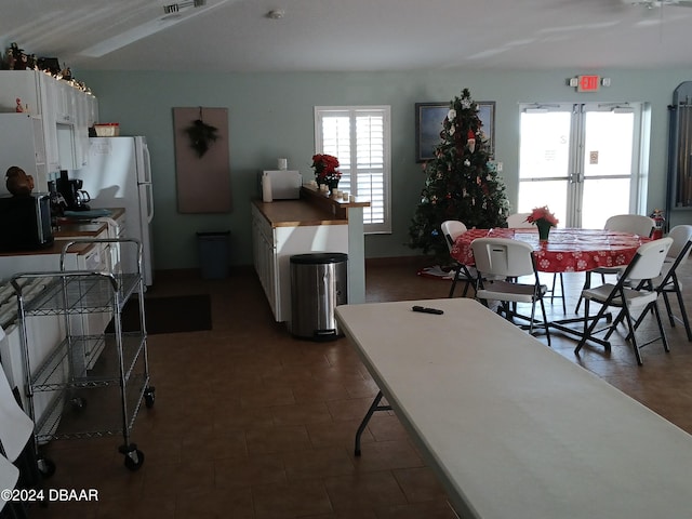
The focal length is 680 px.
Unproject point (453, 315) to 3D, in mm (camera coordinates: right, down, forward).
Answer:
(470, 243, 2979)

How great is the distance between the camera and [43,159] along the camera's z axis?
5031 mm

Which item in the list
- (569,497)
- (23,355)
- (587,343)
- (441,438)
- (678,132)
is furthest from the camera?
(678,132)

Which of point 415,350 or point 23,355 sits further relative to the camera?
point 23,355

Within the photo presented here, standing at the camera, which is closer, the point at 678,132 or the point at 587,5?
the point at 587,5

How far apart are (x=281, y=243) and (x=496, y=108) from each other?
172 inches

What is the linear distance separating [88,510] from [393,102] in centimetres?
649

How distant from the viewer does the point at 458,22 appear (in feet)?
19.3

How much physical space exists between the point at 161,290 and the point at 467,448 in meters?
6.29

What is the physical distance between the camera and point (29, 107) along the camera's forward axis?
510 centimetres

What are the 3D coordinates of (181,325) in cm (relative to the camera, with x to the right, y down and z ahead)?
(-144, 58, 597)

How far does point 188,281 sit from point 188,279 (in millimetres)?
138

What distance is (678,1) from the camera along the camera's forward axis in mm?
5508

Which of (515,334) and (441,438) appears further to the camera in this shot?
(515,334)

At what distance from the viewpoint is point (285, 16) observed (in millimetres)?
5484

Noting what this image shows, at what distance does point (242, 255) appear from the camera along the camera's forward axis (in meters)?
8.36

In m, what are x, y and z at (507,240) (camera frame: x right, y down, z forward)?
(1.14, -0.13, 4.82)

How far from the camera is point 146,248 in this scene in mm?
7391

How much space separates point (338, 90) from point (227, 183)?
1761 millimetres

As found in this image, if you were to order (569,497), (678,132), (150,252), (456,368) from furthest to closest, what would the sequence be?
1. (678,132)
2. (150,252)
3. (456,368)
4. (569,497)

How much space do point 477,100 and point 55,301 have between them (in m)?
6.36

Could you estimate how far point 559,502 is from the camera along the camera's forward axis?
143cm

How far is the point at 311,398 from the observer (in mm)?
4199
